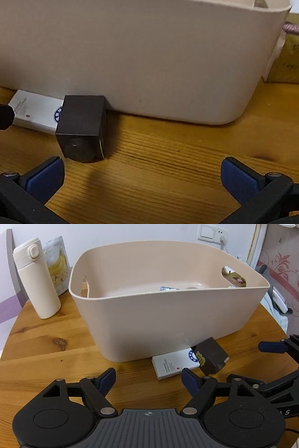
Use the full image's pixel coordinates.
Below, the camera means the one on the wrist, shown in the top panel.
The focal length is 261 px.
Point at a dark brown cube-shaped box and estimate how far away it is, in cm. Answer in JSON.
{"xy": [81, 128], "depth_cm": 17.9}
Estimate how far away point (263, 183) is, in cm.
9.4
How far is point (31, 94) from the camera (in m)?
0.221
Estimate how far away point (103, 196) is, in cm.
17.5
